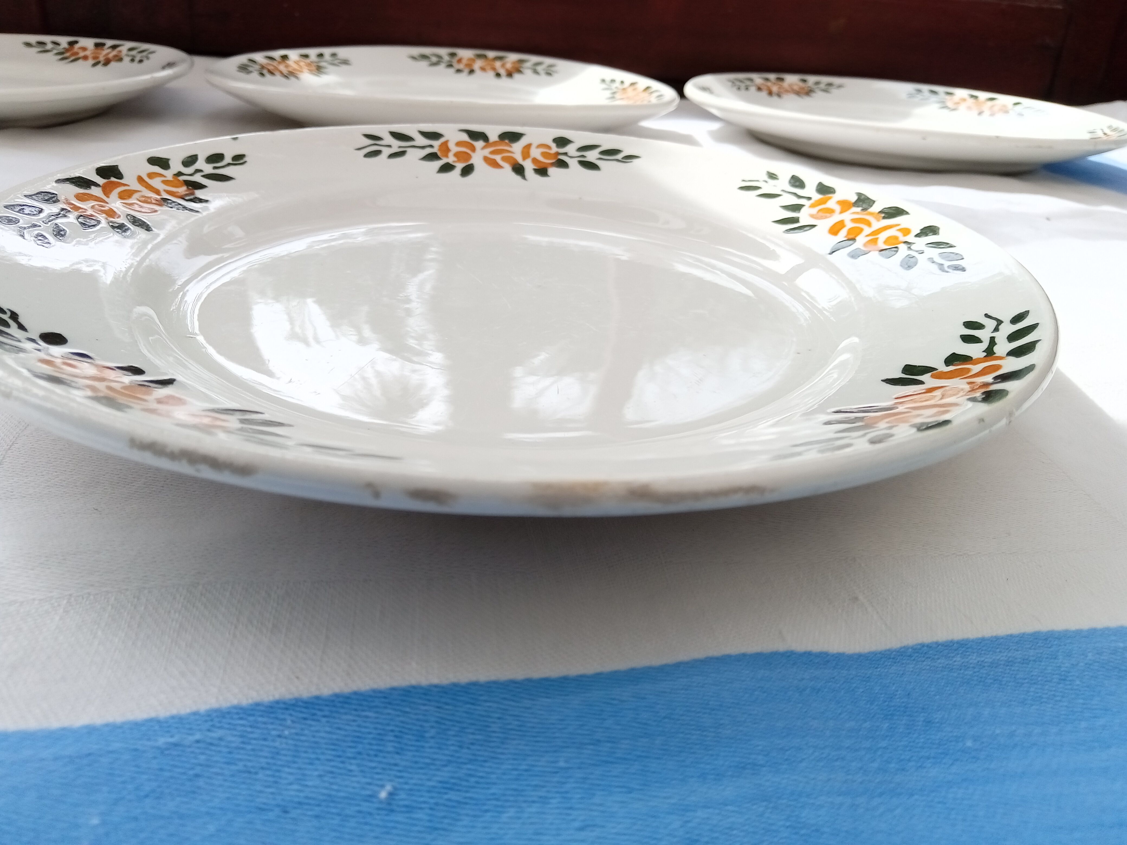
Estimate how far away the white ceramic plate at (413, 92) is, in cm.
48.4
